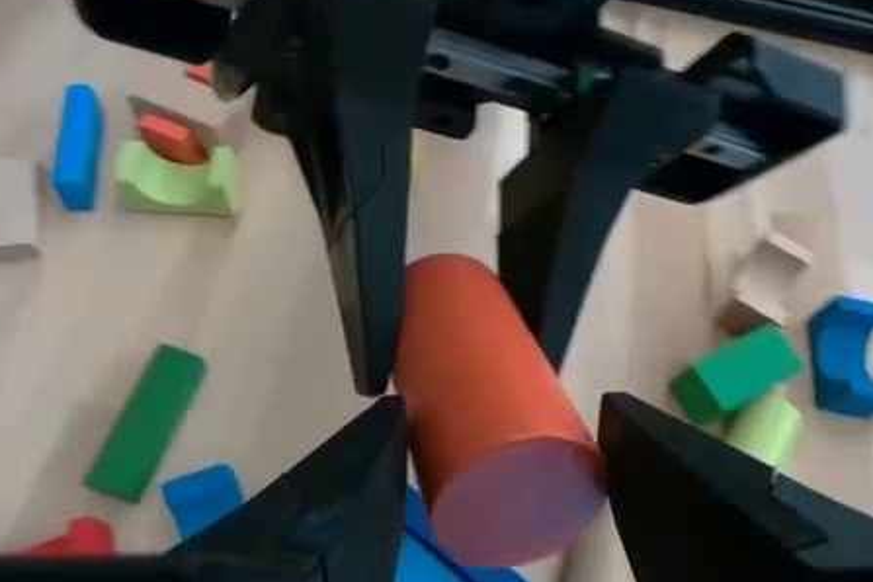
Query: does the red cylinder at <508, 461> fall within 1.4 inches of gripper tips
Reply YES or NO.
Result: YES
